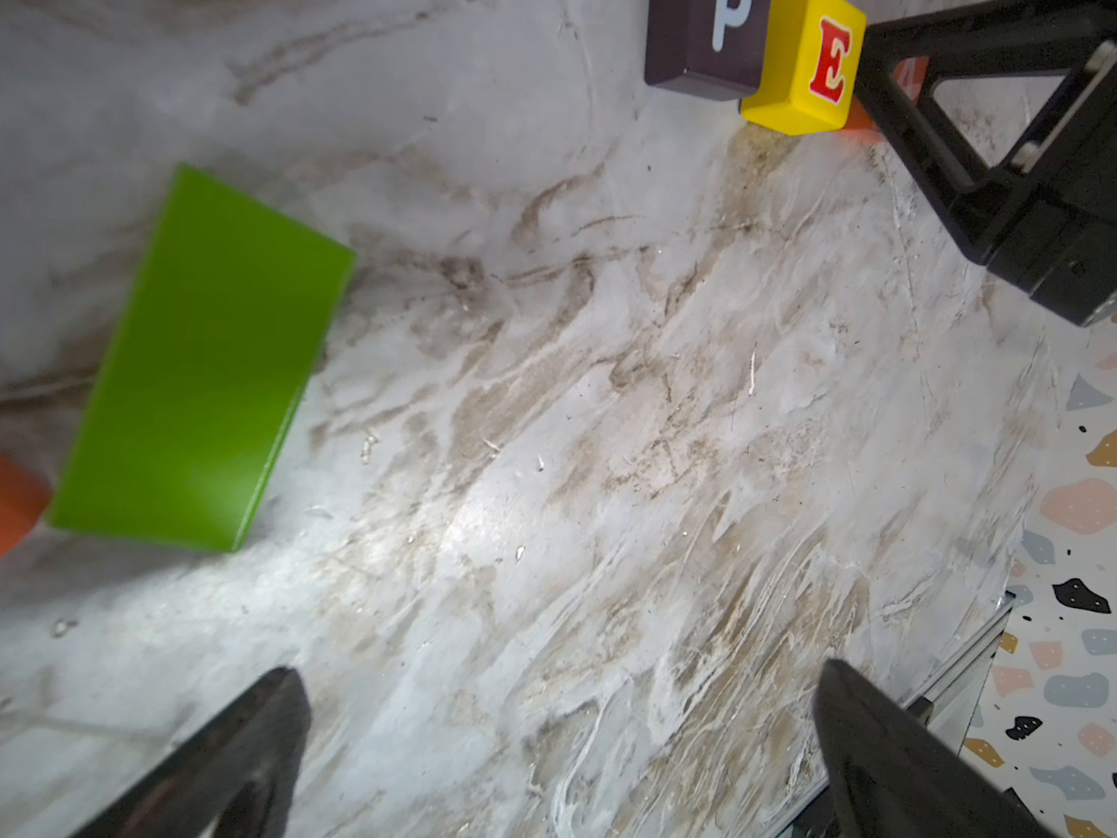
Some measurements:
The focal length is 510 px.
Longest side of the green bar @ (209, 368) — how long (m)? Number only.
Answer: 0.059
